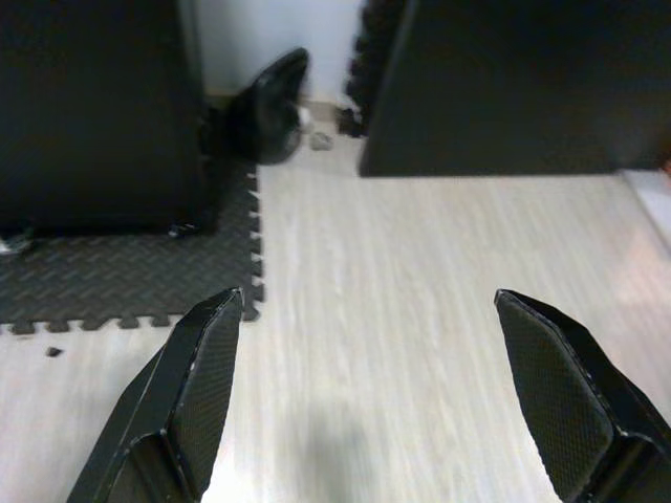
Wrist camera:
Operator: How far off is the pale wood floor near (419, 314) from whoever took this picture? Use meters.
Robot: 0.918
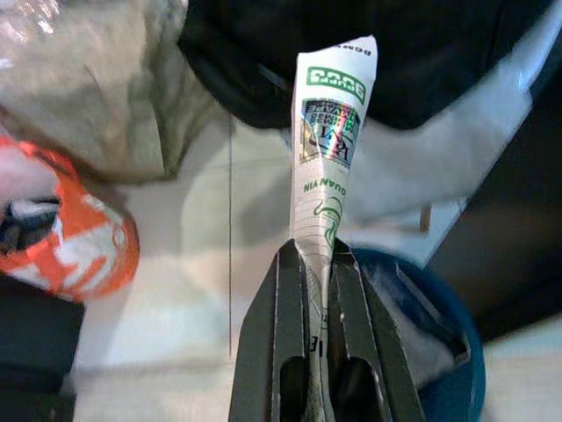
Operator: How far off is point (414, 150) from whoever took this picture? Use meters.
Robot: 0.555
